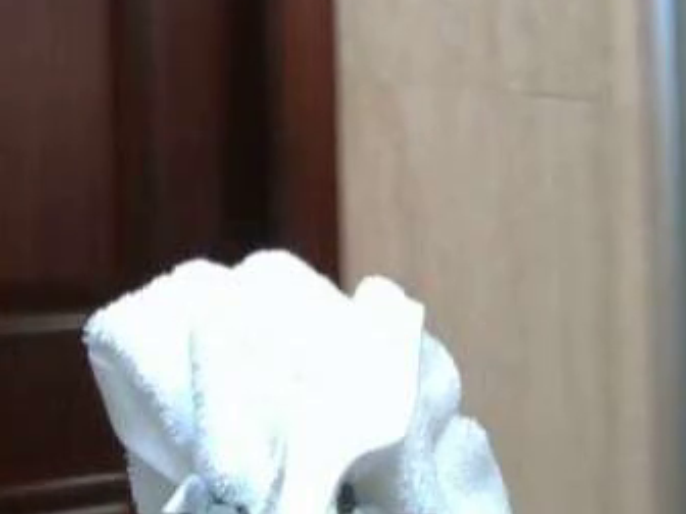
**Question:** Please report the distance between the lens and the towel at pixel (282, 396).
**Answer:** 19.2 centimeters

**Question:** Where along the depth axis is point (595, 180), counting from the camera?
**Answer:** 94.0 centimeters

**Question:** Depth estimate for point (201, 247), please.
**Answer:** 73.9 centimeters

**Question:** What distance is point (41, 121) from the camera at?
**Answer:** 68.5 centimeters

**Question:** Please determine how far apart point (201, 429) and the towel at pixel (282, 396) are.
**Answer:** 2.5 centimeters

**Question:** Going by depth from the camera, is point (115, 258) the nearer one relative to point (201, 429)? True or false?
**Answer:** false

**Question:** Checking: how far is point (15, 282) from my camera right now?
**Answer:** 66.3 centimeters

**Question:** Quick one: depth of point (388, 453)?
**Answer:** 19.3 centimeters

